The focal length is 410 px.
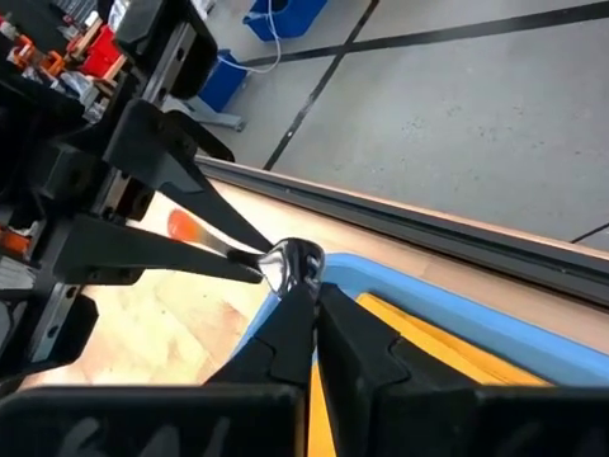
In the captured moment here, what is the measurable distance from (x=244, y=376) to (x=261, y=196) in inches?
15.37

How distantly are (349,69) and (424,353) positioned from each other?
210.5cm

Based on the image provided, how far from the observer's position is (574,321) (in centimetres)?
21.1

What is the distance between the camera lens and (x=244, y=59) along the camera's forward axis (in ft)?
9.65

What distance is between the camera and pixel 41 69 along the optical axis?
1794 millimetres

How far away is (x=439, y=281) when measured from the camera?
267 mm

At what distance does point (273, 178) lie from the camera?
1.365 ft

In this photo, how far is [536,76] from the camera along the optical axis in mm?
1328

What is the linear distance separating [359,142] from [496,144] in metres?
0.54

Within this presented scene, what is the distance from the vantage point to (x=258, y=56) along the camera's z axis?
2.80 metres

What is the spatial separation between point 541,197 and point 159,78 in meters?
1.17

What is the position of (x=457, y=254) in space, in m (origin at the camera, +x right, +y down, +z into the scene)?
(0.092, 0.016, 0.256)

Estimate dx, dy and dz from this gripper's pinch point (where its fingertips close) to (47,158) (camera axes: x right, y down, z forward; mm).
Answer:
(-106, -48, 47)

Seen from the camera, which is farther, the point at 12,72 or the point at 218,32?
the point at 218,32

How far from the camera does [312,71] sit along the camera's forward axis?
2233 mm

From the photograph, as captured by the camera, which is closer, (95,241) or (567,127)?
(95,241)

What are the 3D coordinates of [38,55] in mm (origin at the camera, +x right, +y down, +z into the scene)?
(-1242, -810, 1796)

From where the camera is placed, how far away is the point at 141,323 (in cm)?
47.2

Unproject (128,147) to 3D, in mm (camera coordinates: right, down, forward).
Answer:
(-71, -33, 159)

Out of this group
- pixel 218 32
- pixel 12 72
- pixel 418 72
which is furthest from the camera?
pixel 218 32

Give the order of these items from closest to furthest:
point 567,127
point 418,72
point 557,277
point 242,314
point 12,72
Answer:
point 12,72
point 557,277
point 242,314
point 567,127
point 418,72

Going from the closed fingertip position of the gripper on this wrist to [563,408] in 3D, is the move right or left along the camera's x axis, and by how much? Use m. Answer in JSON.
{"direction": "right", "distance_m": 0.021}

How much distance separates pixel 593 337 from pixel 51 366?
0.846 ft

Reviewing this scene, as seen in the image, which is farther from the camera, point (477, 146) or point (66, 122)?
point (477, 146)

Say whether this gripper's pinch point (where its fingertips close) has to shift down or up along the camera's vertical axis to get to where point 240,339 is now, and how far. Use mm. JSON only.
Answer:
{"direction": "down", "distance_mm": 78}

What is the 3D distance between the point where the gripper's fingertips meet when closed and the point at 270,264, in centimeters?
4.3

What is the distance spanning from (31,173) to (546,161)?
1279mm
